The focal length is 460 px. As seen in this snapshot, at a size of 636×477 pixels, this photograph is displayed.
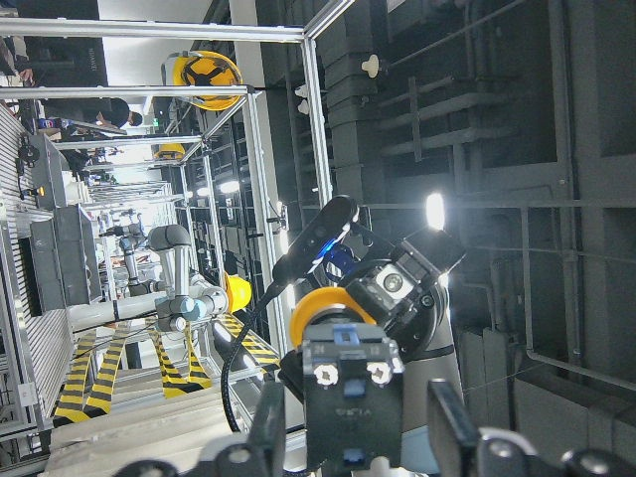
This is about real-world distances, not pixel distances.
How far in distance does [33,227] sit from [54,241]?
89mm

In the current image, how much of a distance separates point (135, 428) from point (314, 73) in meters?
2.024

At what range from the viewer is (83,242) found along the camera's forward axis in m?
1.788

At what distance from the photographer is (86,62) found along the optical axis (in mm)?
2119

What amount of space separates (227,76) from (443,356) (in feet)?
5.892

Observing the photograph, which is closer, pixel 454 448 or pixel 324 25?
pixel 454 448

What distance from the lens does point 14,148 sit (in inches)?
72.63

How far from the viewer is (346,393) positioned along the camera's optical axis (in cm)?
19.0

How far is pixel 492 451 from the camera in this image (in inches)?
4.29

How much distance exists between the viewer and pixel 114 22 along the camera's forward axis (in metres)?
1.133

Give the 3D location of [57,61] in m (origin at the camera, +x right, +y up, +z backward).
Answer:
(-1.171, 0.797, -2.040)

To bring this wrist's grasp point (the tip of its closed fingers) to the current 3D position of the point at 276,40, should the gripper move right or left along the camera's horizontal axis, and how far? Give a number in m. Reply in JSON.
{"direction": "left", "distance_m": 0.136}

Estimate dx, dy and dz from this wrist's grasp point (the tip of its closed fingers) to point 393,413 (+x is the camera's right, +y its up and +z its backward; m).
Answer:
(0.017, -0.014, -0.030)

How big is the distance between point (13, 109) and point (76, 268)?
0.975 metres

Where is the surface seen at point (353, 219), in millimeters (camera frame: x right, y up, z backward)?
(25, 16, -352)

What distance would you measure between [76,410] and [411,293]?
167.2cm

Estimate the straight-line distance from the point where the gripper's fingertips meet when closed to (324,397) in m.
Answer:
0.033

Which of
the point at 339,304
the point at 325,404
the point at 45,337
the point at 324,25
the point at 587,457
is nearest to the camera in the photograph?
the point at 587,457

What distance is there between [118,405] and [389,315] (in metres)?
2.374

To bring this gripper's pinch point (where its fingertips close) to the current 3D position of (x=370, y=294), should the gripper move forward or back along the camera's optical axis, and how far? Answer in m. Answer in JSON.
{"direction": "forward", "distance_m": 0.087}

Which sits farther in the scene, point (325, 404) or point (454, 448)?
point (325, 404)

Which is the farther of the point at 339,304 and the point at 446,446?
the point at 339,304

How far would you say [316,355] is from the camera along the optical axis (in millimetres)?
195

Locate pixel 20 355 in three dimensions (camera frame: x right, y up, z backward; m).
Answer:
(-0.984, -0.377, -1.505)

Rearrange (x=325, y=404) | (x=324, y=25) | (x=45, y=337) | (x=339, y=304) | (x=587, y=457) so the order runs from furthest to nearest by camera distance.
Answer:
(x=45, y=337), (x=324, y=25), (x=339, y=304), (x=325, y=404), (x=587, y=457)

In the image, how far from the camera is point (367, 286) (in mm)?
250

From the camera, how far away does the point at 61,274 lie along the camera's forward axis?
1739 millimetres
